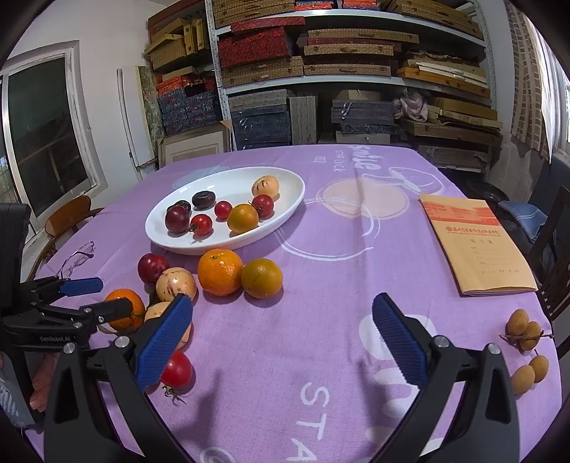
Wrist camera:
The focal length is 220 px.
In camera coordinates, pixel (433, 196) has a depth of 311 mm.
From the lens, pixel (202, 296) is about 215 mm away.
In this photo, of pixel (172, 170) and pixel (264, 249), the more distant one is pixel (172, 170).
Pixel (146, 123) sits 1312 mm from the camera.
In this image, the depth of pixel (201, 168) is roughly 624 mm.
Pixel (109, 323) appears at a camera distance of 151 mm.
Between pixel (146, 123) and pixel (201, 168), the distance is 1257 mm.
